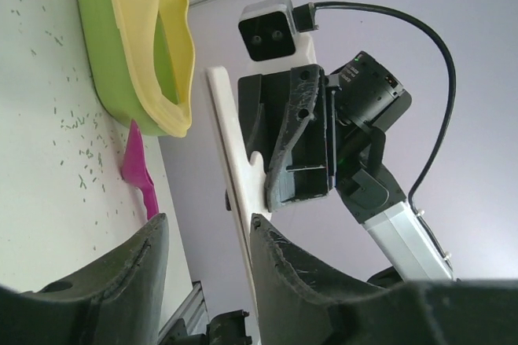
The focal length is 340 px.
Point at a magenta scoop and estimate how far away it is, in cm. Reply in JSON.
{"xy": [135, 170], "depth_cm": 56.9}
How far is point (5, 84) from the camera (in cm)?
35.3
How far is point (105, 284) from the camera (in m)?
0.07
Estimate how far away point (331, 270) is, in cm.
8.5
